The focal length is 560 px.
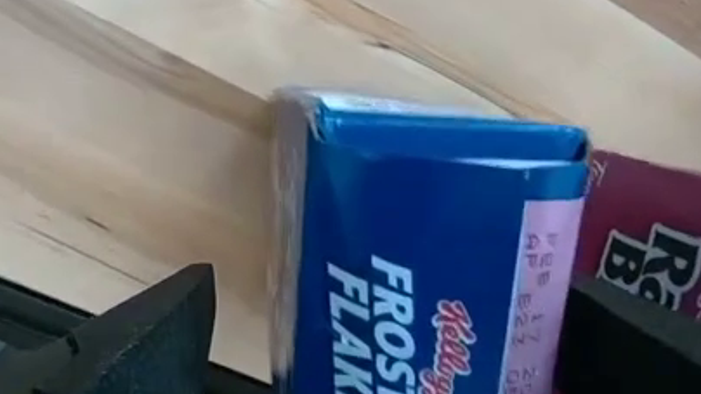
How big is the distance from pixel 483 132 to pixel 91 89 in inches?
5.68

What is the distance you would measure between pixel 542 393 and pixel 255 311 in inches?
5.17

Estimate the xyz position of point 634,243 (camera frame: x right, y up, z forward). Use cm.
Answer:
(6.5, -1.1, 13.1)

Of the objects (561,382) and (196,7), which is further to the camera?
(196,7)

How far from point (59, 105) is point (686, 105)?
0.725ft

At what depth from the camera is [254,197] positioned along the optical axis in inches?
7.60

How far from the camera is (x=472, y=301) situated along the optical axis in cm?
8.1

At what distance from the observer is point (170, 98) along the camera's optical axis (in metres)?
0.182

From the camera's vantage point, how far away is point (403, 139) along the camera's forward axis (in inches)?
3.00

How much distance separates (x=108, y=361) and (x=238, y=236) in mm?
131

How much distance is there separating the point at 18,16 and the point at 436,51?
13.5cm

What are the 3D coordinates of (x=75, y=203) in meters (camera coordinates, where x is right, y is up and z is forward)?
(-0.092, -0.002, 0.184)

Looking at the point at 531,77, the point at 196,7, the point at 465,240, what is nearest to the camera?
the point at 465,240

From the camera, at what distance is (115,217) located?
187 mm

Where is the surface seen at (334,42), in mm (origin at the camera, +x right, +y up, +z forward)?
(-6, 51, 186)

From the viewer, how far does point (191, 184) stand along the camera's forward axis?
0.189 metres

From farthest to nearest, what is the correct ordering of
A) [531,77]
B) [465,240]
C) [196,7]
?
1. [531,77]
2. [196,7]
3. [465,240]

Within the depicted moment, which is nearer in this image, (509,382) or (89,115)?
(509,382)

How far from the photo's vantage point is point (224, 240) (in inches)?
7.68

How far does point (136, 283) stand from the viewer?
0.633 ft

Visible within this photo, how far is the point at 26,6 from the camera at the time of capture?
169 mm

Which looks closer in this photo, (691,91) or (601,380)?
(601,380)
